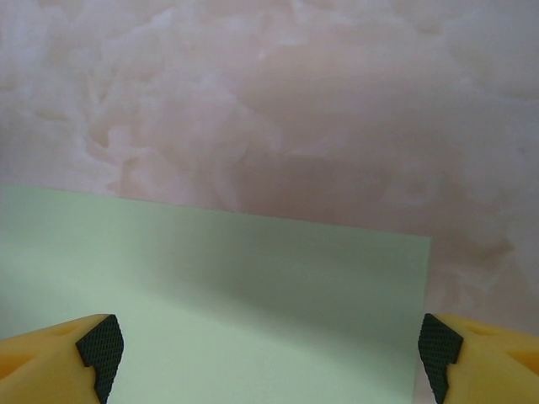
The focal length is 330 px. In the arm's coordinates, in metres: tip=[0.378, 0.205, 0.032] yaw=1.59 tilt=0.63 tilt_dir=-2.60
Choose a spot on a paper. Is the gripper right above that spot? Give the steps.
Paper: pixel (252, 287)
Spot straight below the gripper: (293, 313)
Offset right in the picture ≈ -0.016 m
Offset up in the picture ≈ 0.008 m
Picture right, in the arm's axes = (cos(yaw), sin(yaw)) = (cos(1.59), sin(1.59)) = (-0.019, 1.000)
Picture up, in the arm's axes = (-sin(yaw), cos(yaw)) = (-1.000, -0.019)
Move = offset right · picture right + offset up · picture up = -0.016 · (-0.019, 1.000) + 0.008 · (-1.000, -0.019) = (-0.008, -0.016) m
New position = tip + move = (0.378, 0.205) + (-0.008, -0.016) = (0.370, 0.189) m
Length of the move = √((-0.008)² + (-0.016)²) = 0.018 m
Lined up (within 0.02 m)? 0.018 < 0.02, so yes
